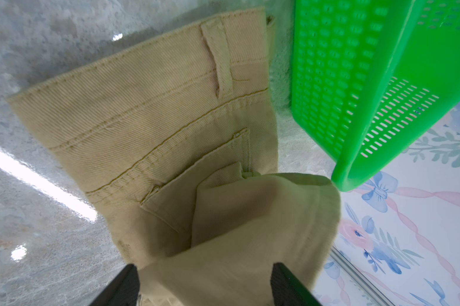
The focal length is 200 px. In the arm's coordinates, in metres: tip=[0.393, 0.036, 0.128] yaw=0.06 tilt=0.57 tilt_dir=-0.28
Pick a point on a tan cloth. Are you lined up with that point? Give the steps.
Tan cloth: at (161, 114)
Going straight down, the gripper lands at: (147, 167)
Offset right in the image ≈ 0.017 m
Offset up in the image ≈ 0.037 m
Image right, in the arm's axes = (cos(yaw), sin(yaw)) = (cos(0.06), sin(0.06)) = (0.998, 0.060)
Image up, in the arm's axes = (-sin(yaw), cos(yaw)) = (-0.060, 0.998)
Move = offset right × image right + offset up × image up = 0.017 × (0.998, 0.060) + 0.037 × (-0.060, 0.998) = (0.015, 0.038) m
Goal = tip + move = (0.393, 0.036) + (0.015, 0.038) = (0.408, 0.074) m
Length of the move = √(0.015² + 0.038²) = 0.041 m
Lined up (within 0.02 m)? 0.041 ≥ 0.02, so no
